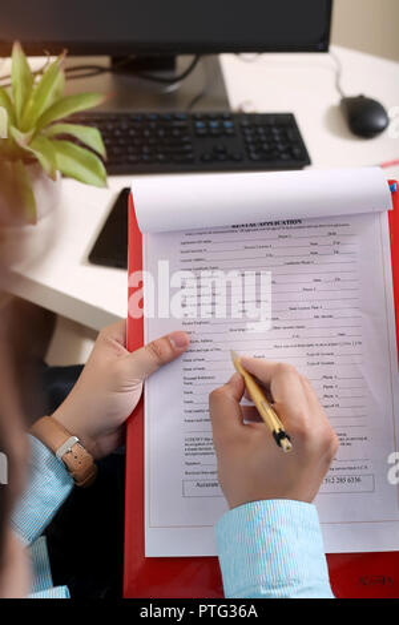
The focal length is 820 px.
<question>From the camera's point of view, which is nearer: the yellow pen near <264, 406> or the monitor stand?</question>
<answer>the yellow pen</answer>
<question>Depth to the wristwatch, please. (Unit: centimeters) No need to be exact.</question>
<answer>77 cm</answer>
<question>What's the spatial distance between the monitor stand near <154, 92> and point <262, 519>? (Unit: centimeters) No need to be exact.</question>
<answer>65 cm</answer>
<question>quick check: point <93, 234> or point <262, 519> closer to cam?</question>
<answer>point <262, 519></answer>
<question>Estimate depth: point <182, 339>. (Unit: centimeters) No need to be exact.</question>
<answer>73 cm</answer>
<question>does point <262, 459> sit further than 100 cm away from the lens</question>
<answer>nope</answer>
